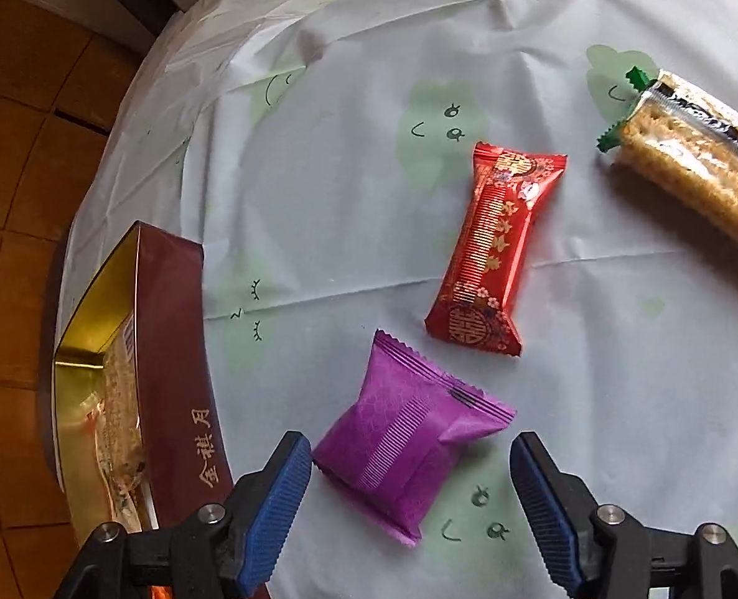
Which is closer: the point at (420, 372), the point at (113, 471)?
The point at (420, 372)
Which is closer: the purple snack packet at pixel (412, 436), the point at (590, 65)?
The purple snack packet at pixel (412, 436)
Which is closer: the red packet at pixel (496, 255), the point at (648, 542)?
The point at (648, 542)
